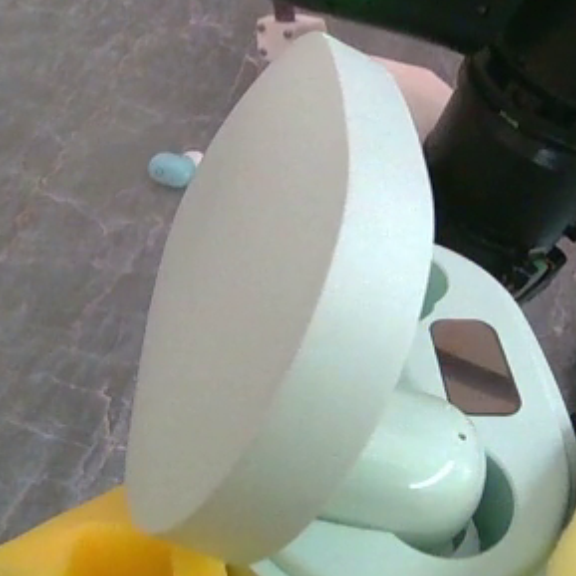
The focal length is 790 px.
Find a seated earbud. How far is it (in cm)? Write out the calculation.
Position in the image: (417, 477)
Edges: (385, 531), (459, 410)
Size in the image = sqrt((459 - 385)^2 + (531 - 410)^2) = 142 px
True size: about 1.3 cm
Depth = focal length * true size / size in the image = 790 * 1.3 / 142 = 7.2 cm
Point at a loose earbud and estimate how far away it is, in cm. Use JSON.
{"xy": [170, 166], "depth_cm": 37.8}
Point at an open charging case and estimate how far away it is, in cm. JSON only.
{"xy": [349, 371], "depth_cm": 5.3}
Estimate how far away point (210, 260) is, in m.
0.078
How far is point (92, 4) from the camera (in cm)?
46.2
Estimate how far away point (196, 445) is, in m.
0.061
